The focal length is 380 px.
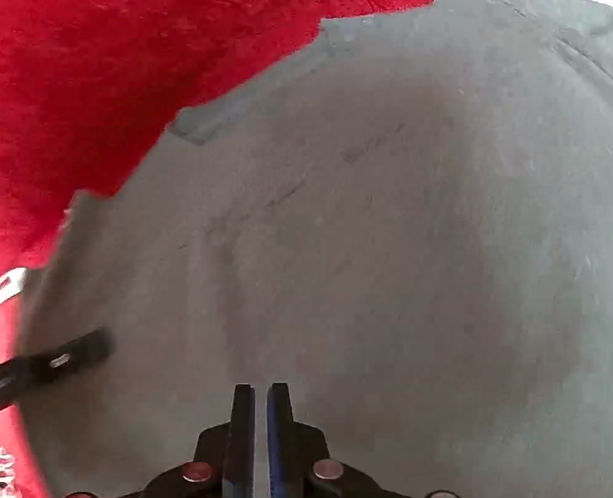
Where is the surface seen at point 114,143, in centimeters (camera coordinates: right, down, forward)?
(-13.1, -7.8, 23.5)

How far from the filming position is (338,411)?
0.530 feet

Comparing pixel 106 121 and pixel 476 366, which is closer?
pixel 476 366

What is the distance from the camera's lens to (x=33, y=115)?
183 millimetres

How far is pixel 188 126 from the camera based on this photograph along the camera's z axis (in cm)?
24.0

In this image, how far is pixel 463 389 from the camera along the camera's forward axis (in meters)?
0.147

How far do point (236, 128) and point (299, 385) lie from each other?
15.5cm

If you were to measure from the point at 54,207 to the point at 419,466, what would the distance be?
0.324m

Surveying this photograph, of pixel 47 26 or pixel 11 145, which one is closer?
pixel 47 26

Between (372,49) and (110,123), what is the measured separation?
16.9 centimetres

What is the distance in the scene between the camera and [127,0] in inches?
5.58

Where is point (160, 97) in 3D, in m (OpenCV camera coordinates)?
(-0.088, -0.098, 0.213)

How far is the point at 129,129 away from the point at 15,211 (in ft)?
0.458

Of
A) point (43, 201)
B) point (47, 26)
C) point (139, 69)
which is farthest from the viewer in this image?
point (43, 201)

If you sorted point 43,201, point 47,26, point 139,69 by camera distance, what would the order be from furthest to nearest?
point 43,201 → point 139,69 → point 47,26

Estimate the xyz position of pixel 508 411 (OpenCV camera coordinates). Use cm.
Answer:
(9.0, 6.6, 13.7)

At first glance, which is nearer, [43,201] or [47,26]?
[47,26]

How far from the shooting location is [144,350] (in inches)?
8.10

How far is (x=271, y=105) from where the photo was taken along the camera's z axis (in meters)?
0.220

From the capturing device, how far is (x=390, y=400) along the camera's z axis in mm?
156

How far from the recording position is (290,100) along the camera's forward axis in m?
0.215

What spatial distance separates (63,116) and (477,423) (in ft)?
0.926

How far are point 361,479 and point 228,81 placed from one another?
22.2cm
